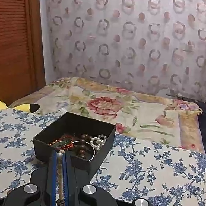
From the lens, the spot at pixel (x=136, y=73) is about 2.1 m away.
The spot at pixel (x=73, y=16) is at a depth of 2.0 m.
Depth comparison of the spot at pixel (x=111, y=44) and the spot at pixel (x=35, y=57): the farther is the spot at pixel (x=111, y=44).
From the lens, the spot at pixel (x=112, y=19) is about 1.9 m away.
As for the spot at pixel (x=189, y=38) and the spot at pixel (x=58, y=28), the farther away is the spot at pixel (x=58, y=28).
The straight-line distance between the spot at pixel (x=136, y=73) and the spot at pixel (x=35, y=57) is 1.3 m.
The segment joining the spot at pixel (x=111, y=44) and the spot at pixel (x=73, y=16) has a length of 0.6 m.
